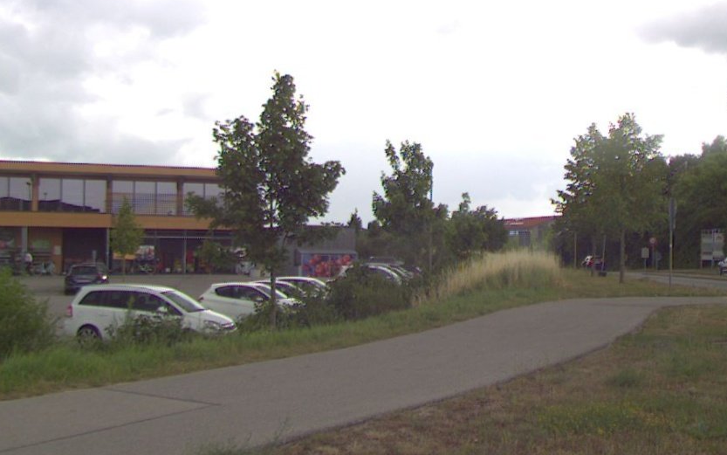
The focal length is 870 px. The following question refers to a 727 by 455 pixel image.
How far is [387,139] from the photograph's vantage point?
33811 millimetres

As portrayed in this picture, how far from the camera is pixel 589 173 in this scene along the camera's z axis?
31.6 metres

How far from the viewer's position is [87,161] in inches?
2634

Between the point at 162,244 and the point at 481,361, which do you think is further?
the point at 162,244

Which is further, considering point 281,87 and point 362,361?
point 281,87

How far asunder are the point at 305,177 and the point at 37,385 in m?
10.1

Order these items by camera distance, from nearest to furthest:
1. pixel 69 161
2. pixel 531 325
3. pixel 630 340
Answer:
pixel 630 340, pixel 531 325, pixel 69 161

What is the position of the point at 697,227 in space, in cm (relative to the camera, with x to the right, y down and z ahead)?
(3042, 0, 7727)

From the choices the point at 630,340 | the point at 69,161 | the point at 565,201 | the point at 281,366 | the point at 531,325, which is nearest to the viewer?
the point at 281,366

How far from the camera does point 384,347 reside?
36.9 feet

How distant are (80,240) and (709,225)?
52.2 m

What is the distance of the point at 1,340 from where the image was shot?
37.7ft

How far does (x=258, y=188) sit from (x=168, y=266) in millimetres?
52553

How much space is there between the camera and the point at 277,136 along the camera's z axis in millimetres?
18924

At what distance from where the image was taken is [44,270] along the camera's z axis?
6326cm

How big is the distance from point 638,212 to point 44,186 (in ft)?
166

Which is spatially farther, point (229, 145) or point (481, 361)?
point (229, 145)

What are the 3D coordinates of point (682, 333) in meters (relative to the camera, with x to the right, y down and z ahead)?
(4.58, 1.45, 12.20)

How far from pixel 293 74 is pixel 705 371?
1260cm

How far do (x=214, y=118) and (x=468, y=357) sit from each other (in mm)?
11399

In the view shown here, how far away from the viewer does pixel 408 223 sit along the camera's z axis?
32408 mm

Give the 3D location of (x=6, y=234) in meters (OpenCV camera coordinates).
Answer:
(-25.54, 0.46, 63.60)

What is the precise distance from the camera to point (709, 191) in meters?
74.5
